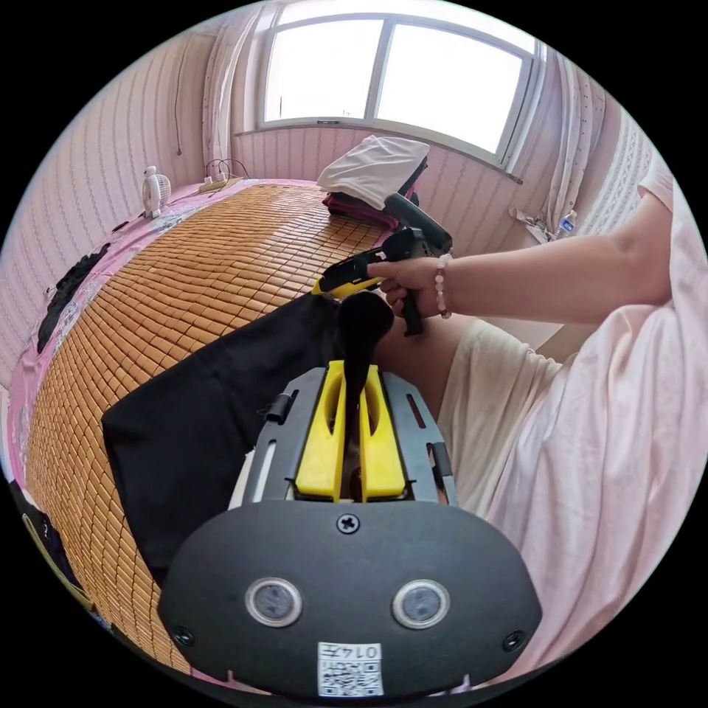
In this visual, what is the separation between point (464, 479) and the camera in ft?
0.654

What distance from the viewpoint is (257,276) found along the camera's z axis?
436 mm

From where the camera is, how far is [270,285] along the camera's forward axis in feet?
1.390

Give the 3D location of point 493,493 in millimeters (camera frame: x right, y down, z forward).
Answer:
(147, 143, 169)

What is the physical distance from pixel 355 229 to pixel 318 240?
15.3cm

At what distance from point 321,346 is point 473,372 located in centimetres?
24.3

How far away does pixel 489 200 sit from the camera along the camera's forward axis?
1.085 metres

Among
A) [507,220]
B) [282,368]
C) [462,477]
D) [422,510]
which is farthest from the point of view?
[507,220]

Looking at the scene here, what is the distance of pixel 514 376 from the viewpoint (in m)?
0.216

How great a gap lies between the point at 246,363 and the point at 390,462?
0.315 m

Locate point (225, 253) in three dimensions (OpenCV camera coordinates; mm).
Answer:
(-385, -313, 487)

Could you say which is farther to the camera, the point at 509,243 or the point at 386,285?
the point at 509,243

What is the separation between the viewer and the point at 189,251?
49.0cm

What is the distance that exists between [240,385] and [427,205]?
1.762 meters

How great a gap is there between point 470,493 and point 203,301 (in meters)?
0.584

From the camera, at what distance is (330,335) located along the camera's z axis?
14.49 inches

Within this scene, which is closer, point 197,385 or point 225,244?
point 197,385

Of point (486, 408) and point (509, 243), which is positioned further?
point (509, 243)

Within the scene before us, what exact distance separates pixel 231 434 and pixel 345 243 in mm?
563

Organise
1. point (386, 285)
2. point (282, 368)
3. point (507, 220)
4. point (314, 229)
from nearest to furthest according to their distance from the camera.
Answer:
point (386, 285) < point (282, 368) < point (314, 229) < point (507, 220)

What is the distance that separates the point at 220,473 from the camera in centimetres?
22.2

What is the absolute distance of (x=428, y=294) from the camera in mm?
238

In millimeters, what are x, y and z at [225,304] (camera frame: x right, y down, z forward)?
(-279, -118, 380)
